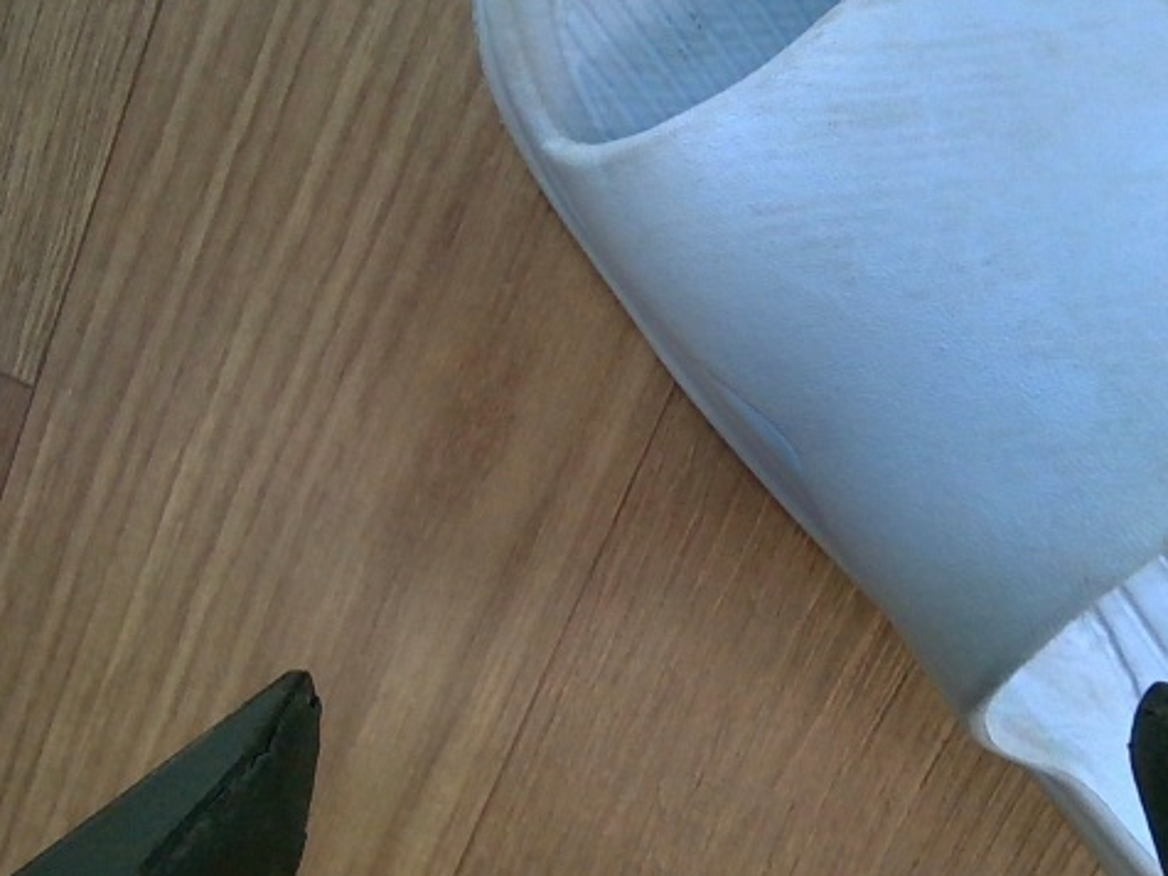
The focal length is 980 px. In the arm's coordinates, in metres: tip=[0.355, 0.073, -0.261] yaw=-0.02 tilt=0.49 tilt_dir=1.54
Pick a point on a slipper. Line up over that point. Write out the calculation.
Slipper: pixel (977, 193)
Where the gripper would land: (688, 603)
Offset right in the picture ≈ 0.027 m
Offset up in the picture ≈ 0.055 m
Picture right, in the arm's axes = (cos(yaw), sin(yaw)) = (cos(-0.02), sin(-0.02)) = (1.000, -0.020)
Picture up, in the arm's axes = (-sin(yaw), cos(yaw)) = (0.020, 1.000)
Move = offset right × picture right + offset up × picture up = 0.027 × (1.000, -0.020) + 0.055 × (0.020, 1.000) = (0.028, 0.054) m
New position = tip + move = (0.355, 0.073) + (0.028, 0.054) = (0.383, 0.127) m
Length of the move = √(0.028² + 0.054²) = 0.061 m
Lined up before the move (within 0.02 m)? 0.061 ≥ 0.02, so no
